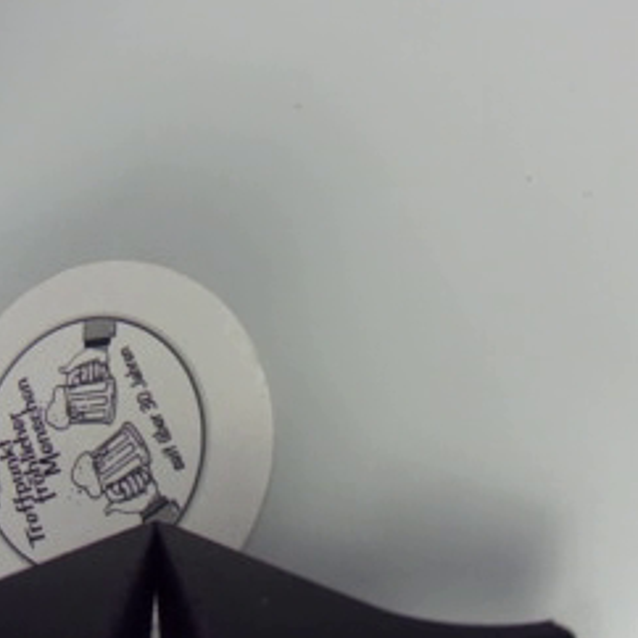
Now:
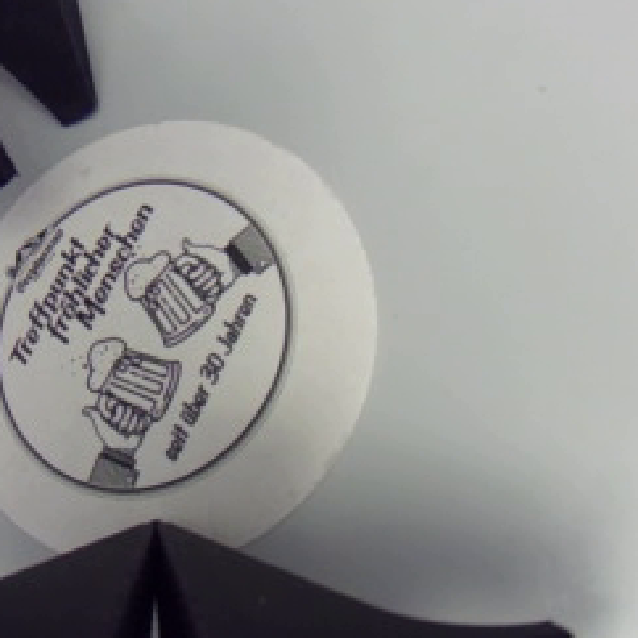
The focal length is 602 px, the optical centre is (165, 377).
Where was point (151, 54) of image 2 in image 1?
[29, 150]
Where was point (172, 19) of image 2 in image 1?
[44, 120]
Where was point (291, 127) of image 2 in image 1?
[121, 193]
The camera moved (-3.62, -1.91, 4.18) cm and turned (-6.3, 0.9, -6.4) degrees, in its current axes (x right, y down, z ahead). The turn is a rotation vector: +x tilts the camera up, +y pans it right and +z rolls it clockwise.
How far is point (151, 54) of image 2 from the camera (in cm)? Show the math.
Same point in image 1: (29, 150)
Lens distortion: too large to triangulate
Depth by eye ≈ 14.2 cm
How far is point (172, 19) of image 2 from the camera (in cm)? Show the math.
Same point in image 1: (44, 120)
Lens distortion: too large to triangulate
Depth by eye ≈ 14.3 cm
